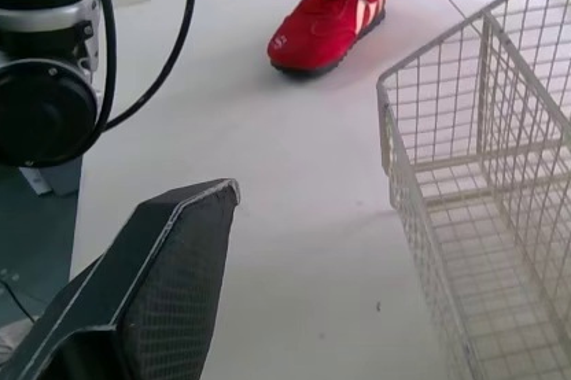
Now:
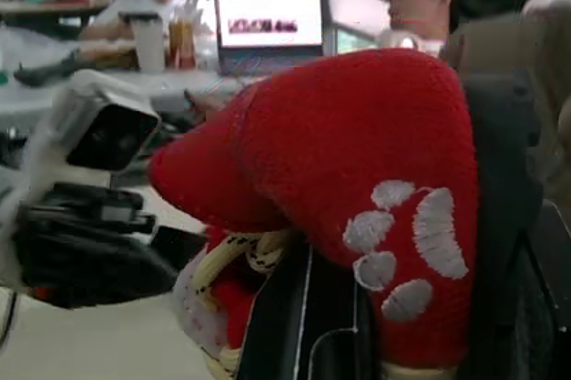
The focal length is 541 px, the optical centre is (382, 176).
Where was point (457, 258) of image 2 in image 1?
moved
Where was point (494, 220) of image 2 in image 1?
moved
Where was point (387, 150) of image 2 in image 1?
moved
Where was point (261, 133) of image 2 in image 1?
moved
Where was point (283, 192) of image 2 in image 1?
moved
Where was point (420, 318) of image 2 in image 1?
moved
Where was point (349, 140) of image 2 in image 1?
moved
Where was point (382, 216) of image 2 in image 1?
moved
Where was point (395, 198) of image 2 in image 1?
moved
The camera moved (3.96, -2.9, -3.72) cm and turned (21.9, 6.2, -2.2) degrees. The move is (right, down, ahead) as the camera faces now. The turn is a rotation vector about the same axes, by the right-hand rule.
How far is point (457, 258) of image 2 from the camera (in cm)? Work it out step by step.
Same point in image 1: it moved, so can't triangulate
Depth by eye: about 6.3 cm
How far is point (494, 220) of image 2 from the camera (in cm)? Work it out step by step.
Same point in image 1: it moved, so can't triangulate
Depth by eye: about 6.8 cm
